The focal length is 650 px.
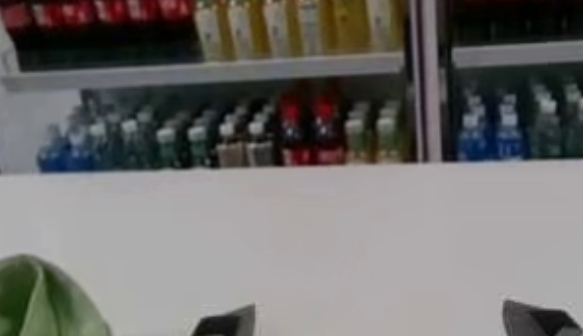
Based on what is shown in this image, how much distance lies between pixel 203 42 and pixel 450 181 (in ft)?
3.251

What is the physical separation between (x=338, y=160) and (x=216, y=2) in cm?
40.8

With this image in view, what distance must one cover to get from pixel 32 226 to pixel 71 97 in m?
1.405

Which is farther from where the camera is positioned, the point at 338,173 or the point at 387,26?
the point at 387,26

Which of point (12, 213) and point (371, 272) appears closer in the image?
point (371, 272)

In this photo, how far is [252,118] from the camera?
5.261 feet

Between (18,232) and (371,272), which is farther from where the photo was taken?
(18,232)

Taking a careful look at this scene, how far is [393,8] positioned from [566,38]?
0.350 m

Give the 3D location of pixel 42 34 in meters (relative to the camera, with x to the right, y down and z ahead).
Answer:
(-0.526, -0.282, 1.529)

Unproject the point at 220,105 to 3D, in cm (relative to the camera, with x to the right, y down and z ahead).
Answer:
(-16.8, -15.3, 169.3)

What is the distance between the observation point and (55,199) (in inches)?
23.71

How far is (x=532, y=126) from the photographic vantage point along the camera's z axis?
1316mm

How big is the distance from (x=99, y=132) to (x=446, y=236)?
1.233 meters

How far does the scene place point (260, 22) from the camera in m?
1.406

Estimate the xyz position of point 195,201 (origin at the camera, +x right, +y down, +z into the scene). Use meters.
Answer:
(-0.078, 0.029, 0.562)

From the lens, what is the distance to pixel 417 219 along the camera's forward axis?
476 mm

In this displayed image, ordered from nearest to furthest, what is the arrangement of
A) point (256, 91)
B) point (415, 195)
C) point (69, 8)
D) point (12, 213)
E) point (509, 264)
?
point (509, 264), point (415, 195), point (12, 213), point (69, 8), point (256, 91)

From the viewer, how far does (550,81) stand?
1.471 m

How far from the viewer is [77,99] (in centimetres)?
189.5

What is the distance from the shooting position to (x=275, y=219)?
51.0 centimetres

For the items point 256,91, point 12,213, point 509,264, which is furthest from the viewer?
point 256,91

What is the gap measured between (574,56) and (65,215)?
104.4 centimetres

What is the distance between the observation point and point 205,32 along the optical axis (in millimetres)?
1420
